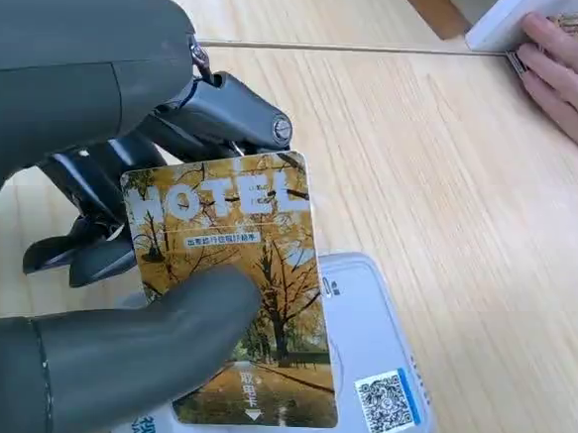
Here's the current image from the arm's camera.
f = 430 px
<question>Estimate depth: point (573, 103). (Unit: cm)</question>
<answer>~36.7cm.</answer>
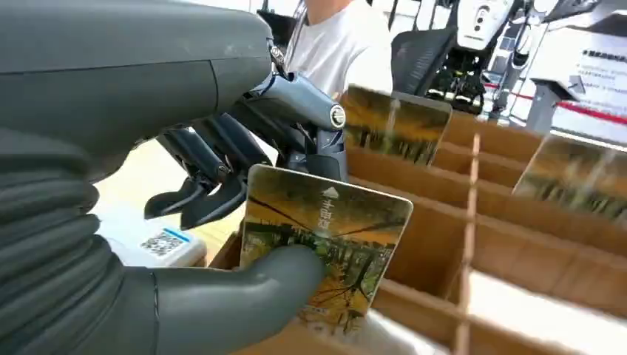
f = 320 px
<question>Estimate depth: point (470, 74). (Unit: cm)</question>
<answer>~161.5cm.</answer>
